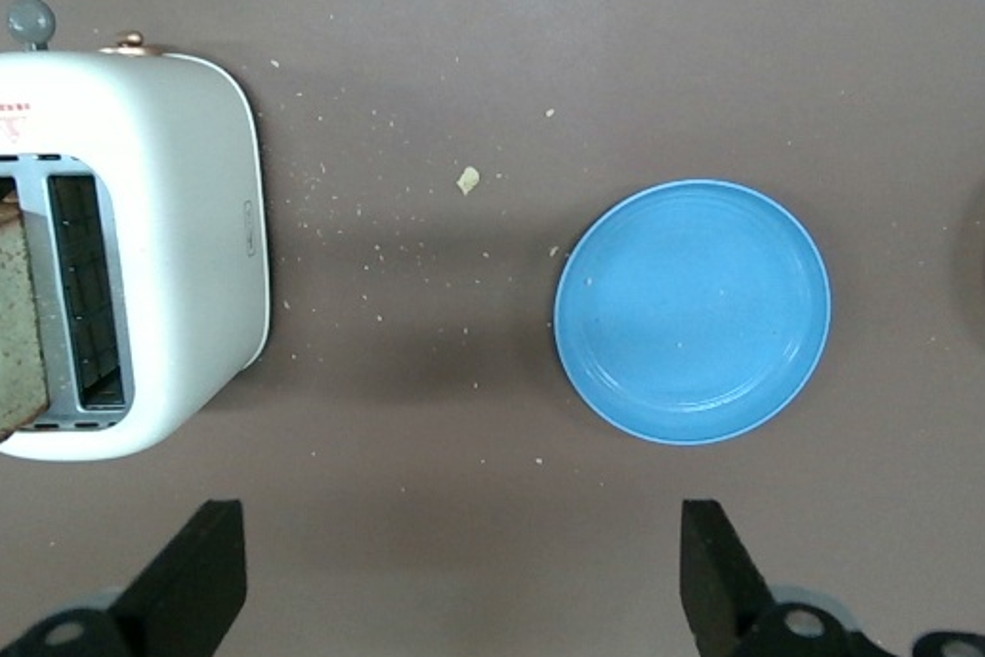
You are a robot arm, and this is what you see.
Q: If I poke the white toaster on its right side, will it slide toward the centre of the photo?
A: no
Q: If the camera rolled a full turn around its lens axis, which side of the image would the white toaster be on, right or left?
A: left
